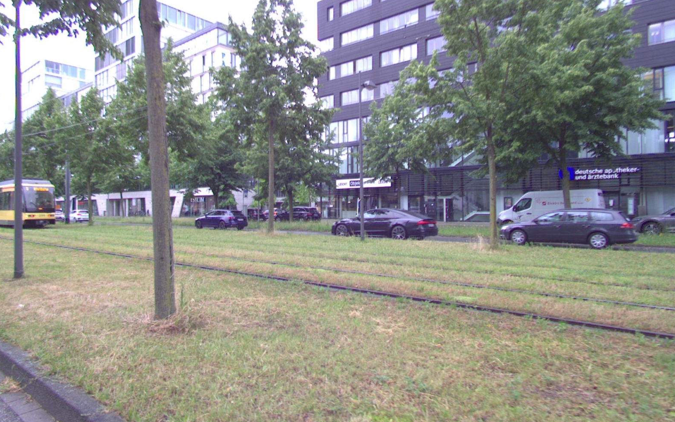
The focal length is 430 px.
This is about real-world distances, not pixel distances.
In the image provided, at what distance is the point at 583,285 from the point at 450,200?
3441 centimetres

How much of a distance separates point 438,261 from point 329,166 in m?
23.2

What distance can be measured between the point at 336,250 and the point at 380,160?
1510 cm

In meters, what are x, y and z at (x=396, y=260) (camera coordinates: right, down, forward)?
(1.47, 1.21, 10.91)

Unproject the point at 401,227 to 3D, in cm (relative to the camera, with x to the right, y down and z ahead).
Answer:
(261, 66, 1781)

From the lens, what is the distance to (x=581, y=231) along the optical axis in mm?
16616

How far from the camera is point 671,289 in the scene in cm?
706

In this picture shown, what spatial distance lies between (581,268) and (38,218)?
29.3 meters

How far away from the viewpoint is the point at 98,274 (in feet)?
28.7

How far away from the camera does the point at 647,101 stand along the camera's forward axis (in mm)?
19386

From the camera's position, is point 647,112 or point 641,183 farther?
point 641,183

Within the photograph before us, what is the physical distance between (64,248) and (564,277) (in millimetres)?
15511

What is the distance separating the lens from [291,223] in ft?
114

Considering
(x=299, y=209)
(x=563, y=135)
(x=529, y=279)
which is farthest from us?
(x=299, y=209)

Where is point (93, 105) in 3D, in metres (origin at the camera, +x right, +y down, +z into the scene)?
(-19.32, -8.09, 32.50)

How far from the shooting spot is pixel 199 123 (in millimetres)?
25089

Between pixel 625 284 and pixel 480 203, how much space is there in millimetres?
35541

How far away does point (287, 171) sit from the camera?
31083 mm

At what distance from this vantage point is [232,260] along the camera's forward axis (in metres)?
10.8

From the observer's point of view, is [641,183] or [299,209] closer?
[641,183]

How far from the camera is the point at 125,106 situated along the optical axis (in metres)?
26.2

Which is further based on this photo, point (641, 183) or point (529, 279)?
point (641, 183)

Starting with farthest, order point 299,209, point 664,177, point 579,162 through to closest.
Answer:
point 299,209, point 579,162, point 664,177
